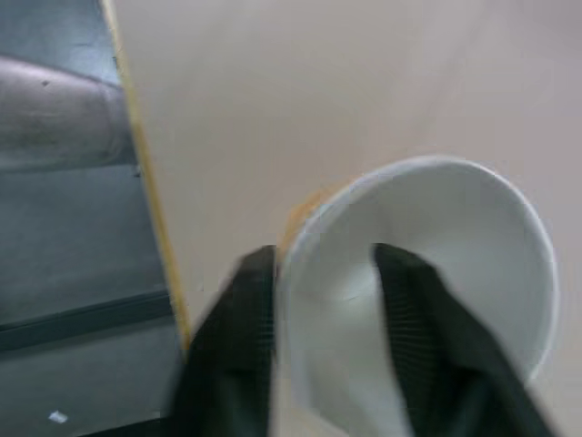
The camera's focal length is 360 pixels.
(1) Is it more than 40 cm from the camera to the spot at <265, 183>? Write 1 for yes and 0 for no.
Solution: 0
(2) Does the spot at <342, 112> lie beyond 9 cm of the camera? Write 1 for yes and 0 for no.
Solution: 1
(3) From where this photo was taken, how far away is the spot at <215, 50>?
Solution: around 15.9 cm
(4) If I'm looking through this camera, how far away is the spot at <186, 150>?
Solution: around 16.2 cm
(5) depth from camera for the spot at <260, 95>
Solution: around 16.4 cm
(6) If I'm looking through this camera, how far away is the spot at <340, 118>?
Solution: around 16.9 cm
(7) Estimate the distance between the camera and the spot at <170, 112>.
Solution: around 16.0 cm
